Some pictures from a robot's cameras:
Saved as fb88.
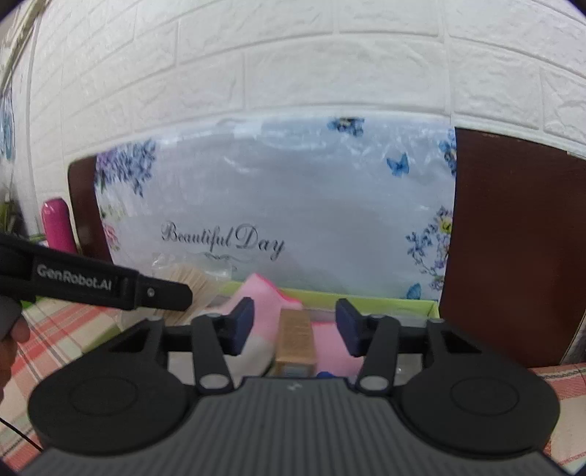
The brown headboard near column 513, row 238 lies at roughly 17.1 cm from the camera.
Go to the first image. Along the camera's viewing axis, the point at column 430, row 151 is 18.1 cm out.
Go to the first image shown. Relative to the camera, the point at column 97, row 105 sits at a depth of 34.4 cm.
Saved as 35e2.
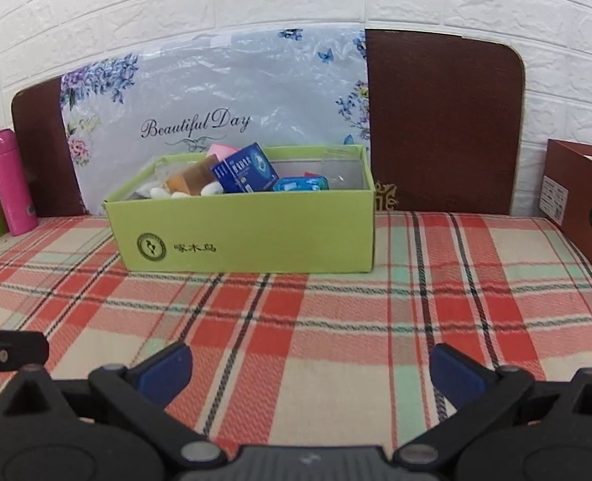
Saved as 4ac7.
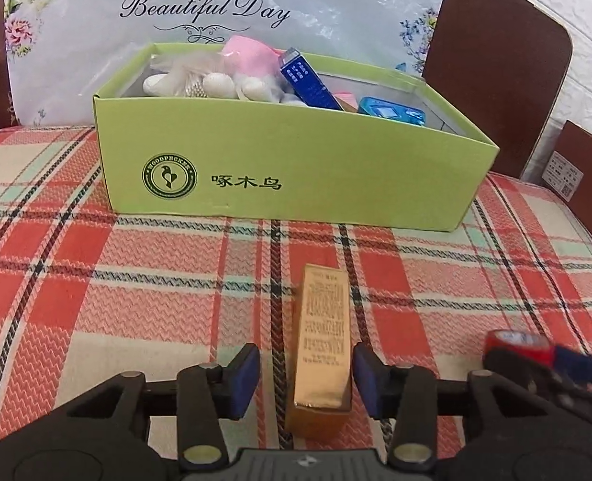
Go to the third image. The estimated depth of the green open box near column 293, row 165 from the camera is 22.4 cm.
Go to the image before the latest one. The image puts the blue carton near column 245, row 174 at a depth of 38.8 cm.
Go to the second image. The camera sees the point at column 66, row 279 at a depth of 39.2 cm.
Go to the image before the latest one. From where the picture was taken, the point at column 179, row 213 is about 33.9 cm away.
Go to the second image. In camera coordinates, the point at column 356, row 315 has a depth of 30.9 cm.
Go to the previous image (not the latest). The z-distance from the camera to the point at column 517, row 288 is 31.0 cm.
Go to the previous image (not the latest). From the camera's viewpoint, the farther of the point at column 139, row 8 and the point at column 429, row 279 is the point at column 139, row 8.
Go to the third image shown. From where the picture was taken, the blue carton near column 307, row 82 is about 21.9 cm away.
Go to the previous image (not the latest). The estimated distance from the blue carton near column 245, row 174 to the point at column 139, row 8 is 35.2 cm.
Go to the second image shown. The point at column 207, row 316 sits 32.0 cm from the camera.
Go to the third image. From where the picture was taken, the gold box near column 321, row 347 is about 13.4 cm away.
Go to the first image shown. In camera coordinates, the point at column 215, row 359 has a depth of 6.6 cm.
